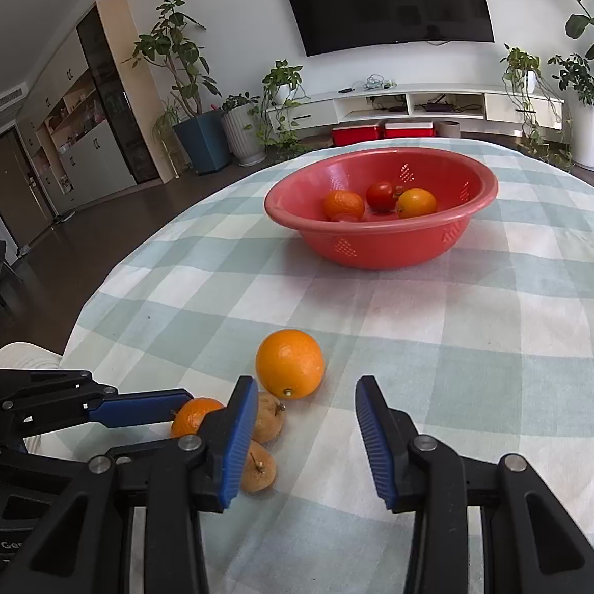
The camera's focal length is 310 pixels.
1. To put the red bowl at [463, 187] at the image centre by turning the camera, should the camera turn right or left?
right
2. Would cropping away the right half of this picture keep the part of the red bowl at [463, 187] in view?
no
